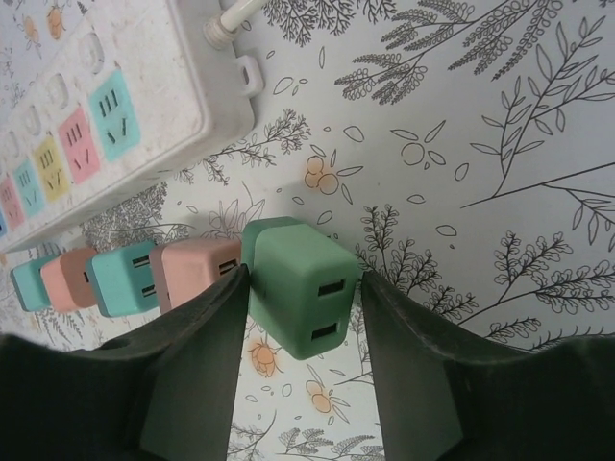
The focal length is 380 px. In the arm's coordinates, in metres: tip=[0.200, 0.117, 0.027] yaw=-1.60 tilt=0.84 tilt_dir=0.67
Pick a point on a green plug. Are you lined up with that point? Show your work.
Green plug: pixel (302, 278)
Going straight down, the gripper lands at: (305, 277)
Error right in the picture ≈ 0.014 m
Error up in the picture ≈ 0.009 m
Picture right, in the arm's axes = (cos(yaw), sin(yaw)) = (cos(-1.60), sin(-1.60)) = (-0.029, -1.000)
Picture up, in the arm's axes = (-sin(yaw), cos(yaw)) = (1.000, -0.029)
Move = error right * picture right + error up * picture up = 0.014 * (-0.029, -1.000) + 0.009 * (1.000, -0.029) = (0.009, -0.014) m
Target = tip + move = (0.200, 0.117) + (0.009, -0.014) = (0.209, 0.103) m
Distance to move = sqrt(0.009^2 + (-0.014)^2) = 0.017 m
Lined up (within 0.02 m)? 0.017 < 0.02, so yes
